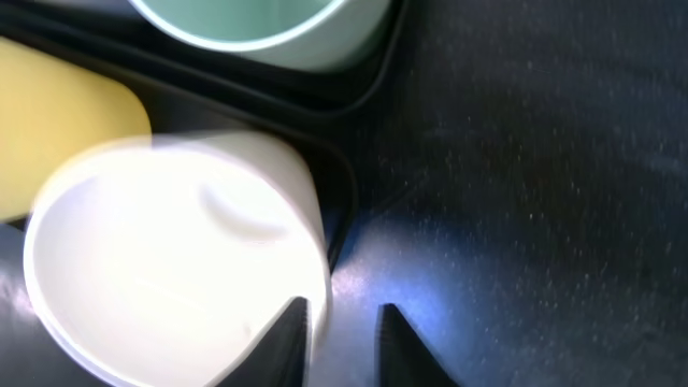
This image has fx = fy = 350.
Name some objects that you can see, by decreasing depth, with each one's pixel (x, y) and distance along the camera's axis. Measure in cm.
1. black plastic tray: [171, 110]; 16.8 cm
2. black plastic tray: [290, 95]; 15.6 cm
3. yellow cup: [53, 110]; 11.8 cm

